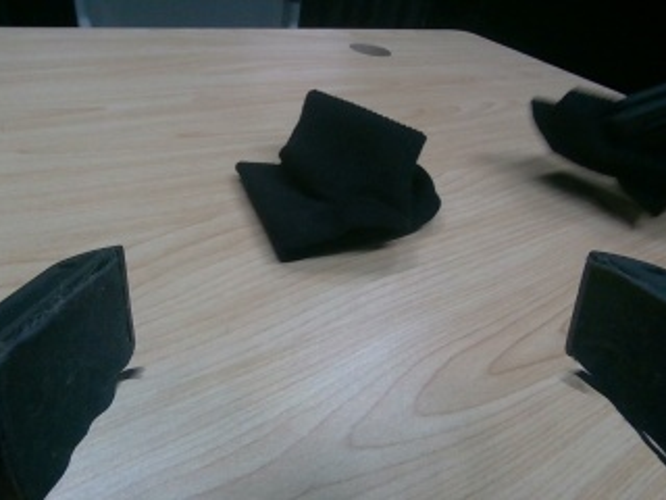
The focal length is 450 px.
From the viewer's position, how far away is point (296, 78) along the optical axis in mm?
412

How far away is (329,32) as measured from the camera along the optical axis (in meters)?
0.571

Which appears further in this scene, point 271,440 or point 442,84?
point 442,84

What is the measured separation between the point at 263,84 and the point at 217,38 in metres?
0.145

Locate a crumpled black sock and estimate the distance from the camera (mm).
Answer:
(340, 188), 237 mm

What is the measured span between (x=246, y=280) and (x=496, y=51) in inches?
23.27

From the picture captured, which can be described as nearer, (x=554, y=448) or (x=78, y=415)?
(x=78, y=415)

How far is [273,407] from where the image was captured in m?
0.149

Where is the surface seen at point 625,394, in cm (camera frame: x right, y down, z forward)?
(5.1, 2.5, 8.1)

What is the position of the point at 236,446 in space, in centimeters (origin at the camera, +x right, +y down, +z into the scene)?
(-3.0, 6.0, 13.6)

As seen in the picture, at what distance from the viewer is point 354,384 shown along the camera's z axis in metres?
0.163

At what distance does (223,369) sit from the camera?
15.7 centimetres

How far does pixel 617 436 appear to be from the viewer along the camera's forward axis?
166mm

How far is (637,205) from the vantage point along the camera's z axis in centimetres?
32.2

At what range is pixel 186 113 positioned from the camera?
0.316 meters

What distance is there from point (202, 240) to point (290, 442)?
10.7 cm

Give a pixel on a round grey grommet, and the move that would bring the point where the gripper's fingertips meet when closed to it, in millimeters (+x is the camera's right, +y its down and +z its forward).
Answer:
[371, 51], offset (41, -241, 419)

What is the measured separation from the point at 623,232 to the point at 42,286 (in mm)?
315

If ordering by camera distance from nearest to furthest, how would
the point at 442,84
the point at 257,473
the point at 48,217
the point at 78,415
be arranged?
the point at 78,415
the point at 257,473
the point at 48,217
the point at 442,84
